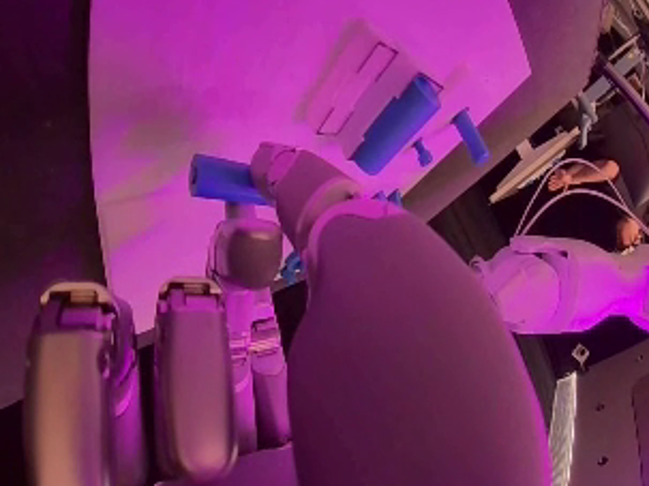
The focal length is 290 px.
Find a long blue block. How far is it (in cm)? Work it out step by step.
Pixel: (399, 123)
Endpoints: (381, 109), (413, 140)
Apparent span = sqrt((413 - 381)^2 + (140 - 109)^2) = 45 px
True span: about 2.6 cm
Depth = focal length * true span / apparent span = 290 * 2.6 / 45 = 16.8 cm
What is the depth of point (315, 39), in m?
0.112
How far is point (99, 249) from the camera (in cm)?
15.6
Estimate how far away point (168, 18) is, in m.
0.074
